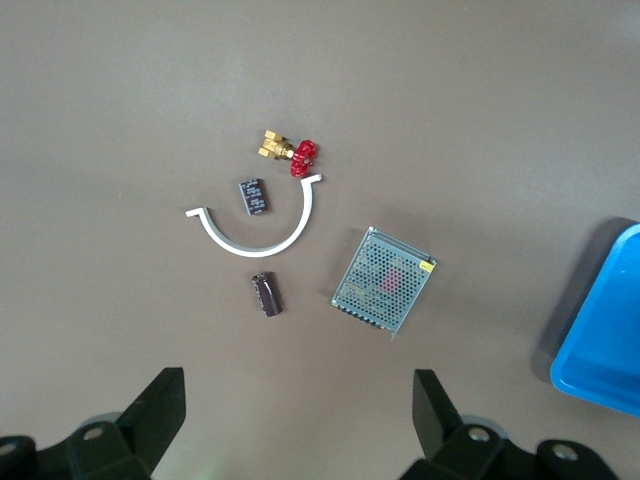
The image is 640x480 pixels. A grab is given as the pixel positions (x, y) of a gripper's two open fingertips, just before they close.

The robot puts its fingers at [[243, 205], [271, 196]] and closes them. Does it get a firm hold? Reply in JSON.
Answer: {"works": true}

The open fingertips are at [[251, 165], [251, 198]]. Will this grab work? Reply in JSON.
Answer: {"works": false, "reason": "finger_hits_object"}

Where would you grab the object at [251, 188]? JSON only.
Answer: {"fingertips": [[240, 200], [271, 191]]}

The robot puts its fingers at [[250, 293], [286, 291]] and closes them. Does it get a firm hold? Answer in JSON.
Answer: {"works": true}

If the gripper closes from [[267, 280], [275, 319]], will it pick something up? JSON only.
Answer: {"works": false, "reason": "finger_hits_object"}

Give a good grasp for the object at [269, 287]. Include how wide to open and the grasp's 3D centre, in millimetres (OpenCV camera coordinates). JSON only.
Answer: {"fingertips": [[255, 296], [282, 289]], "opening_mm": 44, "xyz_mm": [-82, 74, 586]}

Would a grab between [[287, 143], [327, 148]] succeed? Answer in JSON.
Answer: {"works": true}

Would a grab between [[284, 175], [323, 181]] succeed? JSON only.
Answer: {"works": false, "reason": "blocked"}

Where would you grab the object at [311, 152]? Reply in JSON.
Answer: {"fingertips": [[290, 150], [317, 168]]}

